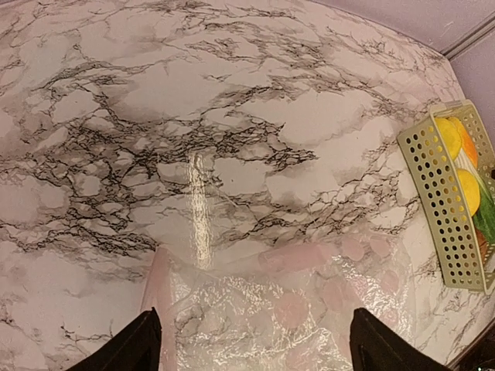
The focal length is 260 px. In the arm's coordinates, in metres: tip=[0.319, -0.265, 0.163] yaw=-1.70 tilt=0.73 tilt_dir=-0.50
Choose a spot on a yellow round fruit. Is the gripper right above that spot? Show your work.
Yellow round fruit: pixel (469, 185)
Going straight down, the gripper lands at: (206, 284)
Error right in the picture ≈ 0.358 m
Error up in the picture ≈ 0.101 m
Picture right, in the arm's axes = (cos(yaw), sin(yaw)) = (cos(-1.70), sin(-1.70)) = (-0.129, -0.992)
Picture up, in the arm's axes = (-sin(yaw), cos(yaw)) = (0.992, -0.129)
Move = error right × picture right + error up × picture up = 0.358 × (-0.129, -0.992) + 0.101 × (0.992, -0.129) = (0.054, -0.368) m
Target = tip + move = (0.319, -0.265) + (0.054, -0.368) = (0.373, -0.633) m
Distance to move = √(0.054² + (-0.368)²) = 0.372 m
Lined up (within 0.02 m)? 0.372 ≥ 0.02, so no
